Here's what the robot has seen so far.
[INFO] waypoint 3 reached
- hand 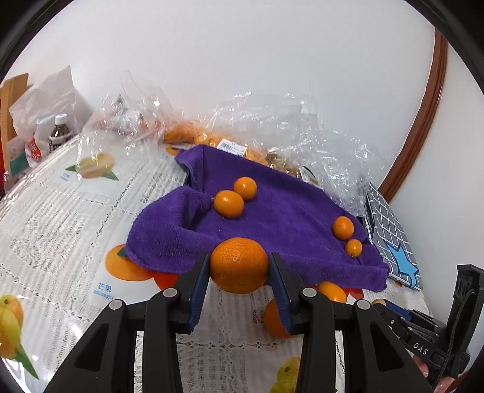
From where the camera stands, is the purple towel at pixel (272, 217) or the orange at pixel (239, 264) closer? orange
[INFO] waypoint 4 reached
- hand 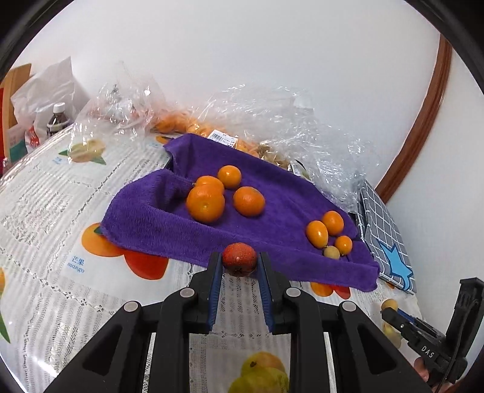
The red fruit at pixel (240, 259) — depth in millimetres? 116
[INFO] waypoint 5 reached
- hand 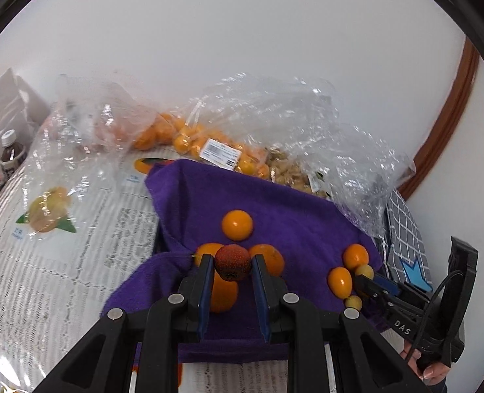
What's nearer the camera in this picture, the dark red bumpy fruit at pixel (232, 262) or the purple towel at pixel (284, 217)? dark red bumpy fruit
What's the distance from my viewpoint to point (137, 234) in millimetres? 187
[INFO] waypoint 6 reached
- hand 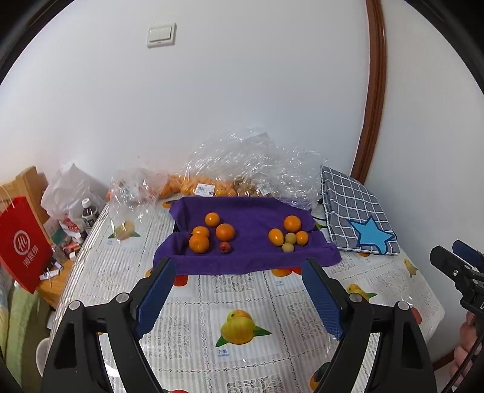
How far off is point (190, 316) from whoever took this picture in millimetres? 258
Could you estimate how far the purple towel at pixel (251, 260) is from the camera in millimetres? 333
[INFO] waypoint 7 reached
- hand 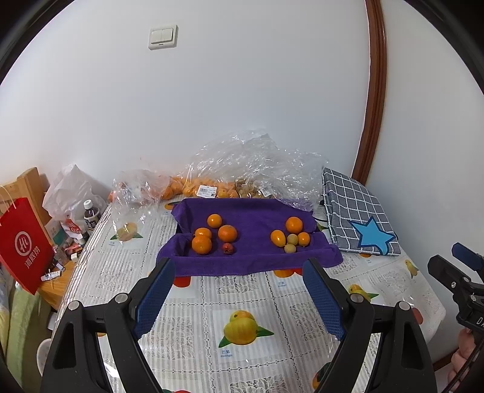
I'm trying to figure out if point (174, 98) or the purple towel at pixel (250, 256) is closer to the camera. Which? purple towel at pixel (250, 256)
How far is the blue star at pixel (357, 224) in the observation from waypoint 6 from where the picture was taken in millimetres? 463
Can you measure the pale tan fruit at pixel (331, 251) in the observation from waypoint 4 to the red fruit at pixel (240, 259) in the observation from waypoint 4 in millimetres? 177
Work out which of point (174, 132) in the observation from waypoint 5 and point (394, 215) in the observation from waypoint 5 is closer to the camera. point (174, 132) in the observation from waypoint 5
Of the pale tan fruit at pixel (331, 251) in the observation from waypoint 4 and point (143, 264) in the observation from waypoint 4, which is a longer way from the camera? pale tan fruit at pixel (331, 251) in the observation from waypoint 4
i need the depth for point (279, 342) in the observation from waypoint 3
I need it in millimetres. 130
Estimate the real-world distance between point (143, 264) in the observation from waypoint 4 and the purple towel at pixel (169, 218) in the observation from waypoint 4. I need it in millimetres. 46
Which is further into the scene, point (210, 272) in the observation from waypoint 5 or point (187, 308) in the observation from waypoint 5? point (210, 272) in the observation from waypoint 5
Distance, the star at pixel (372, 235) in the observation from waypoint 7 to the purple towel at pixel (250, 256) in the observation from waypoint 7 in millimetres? 368
